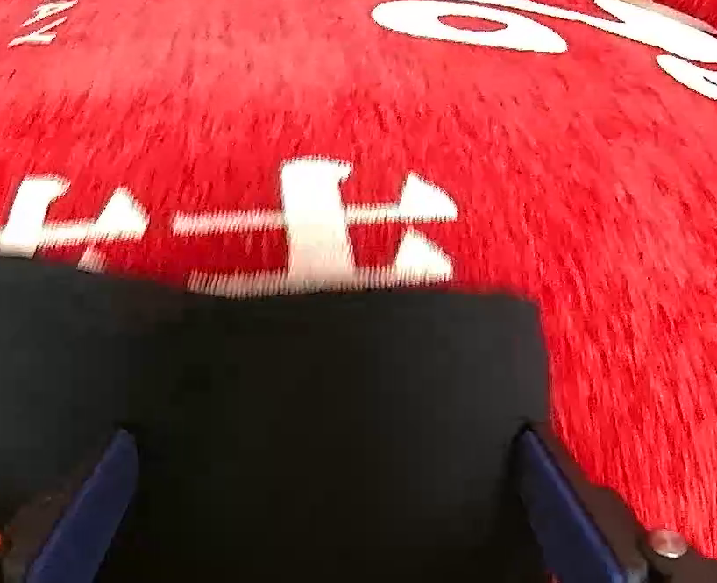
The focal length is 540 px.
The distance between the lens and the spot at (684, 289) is 185 millimeters.
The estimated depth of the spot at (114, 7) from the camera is 275 millimeters.
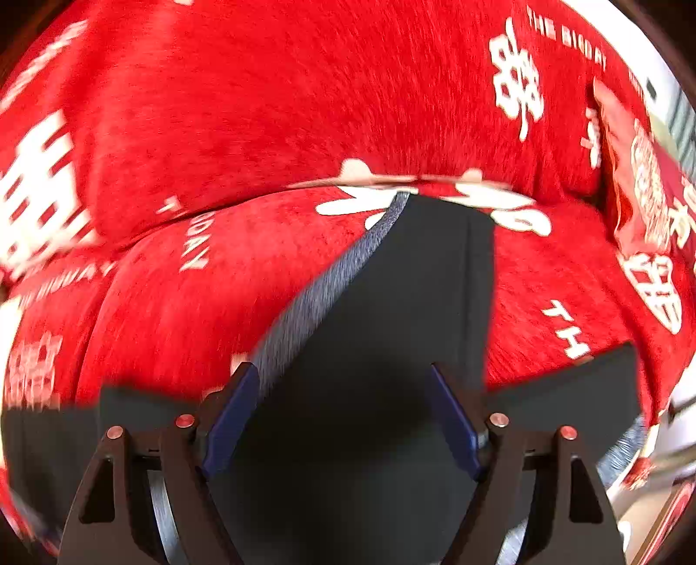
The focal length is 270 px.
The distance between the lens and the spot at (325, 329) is 206 millimeters.
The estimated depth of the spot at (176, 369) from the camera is 207 millimeters.
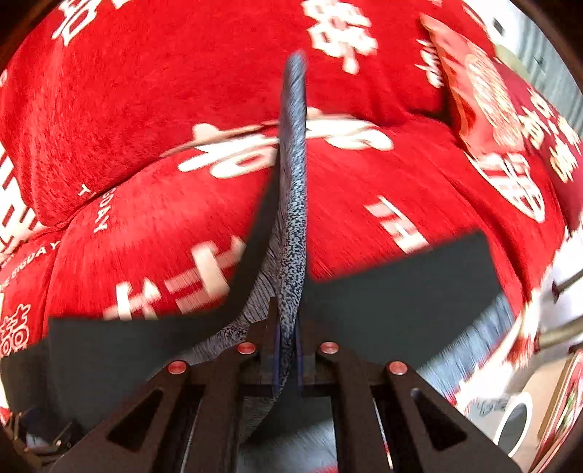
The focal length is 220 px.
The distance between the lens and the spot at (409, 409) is 44 millimeters.
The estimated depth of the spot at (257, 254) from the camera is 226 millimeters.
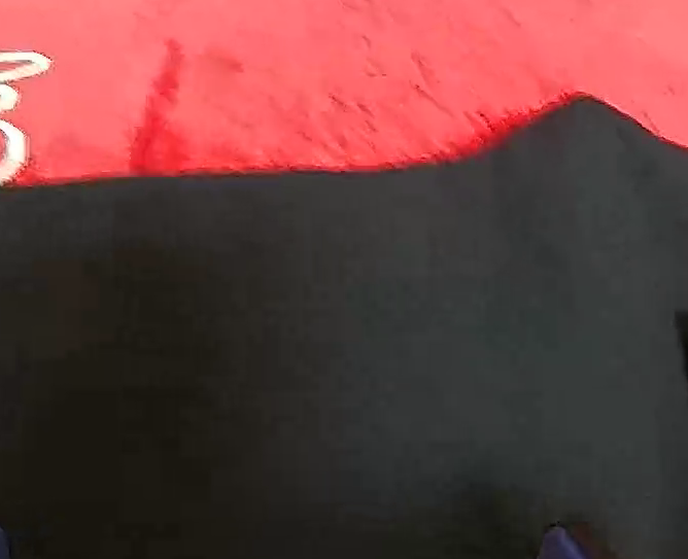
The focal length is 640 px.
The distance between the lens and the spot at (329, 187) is 174 millimeters.
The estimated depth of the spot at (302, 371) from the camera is 147 millimeters.
